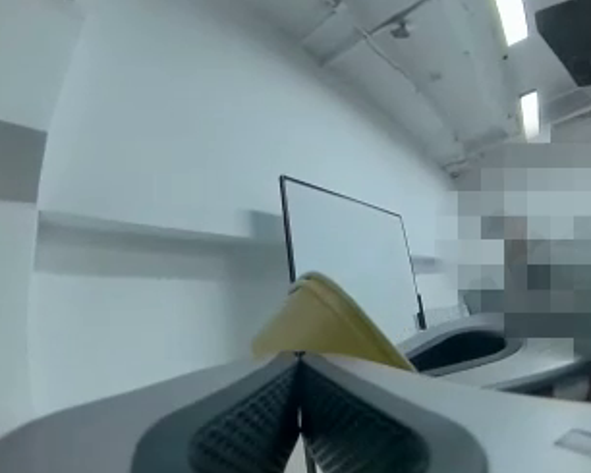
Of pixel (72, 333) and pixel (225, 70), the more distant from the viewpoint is pixel (225, 70).
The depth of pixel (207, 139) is 4 feet.
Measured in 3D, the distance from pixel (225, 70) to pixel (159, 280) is 4 feet.
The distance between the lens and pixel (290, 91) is 6 feet.
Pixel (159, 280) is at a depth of 3 feet.
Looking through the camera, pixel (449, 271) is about 12 feet away.
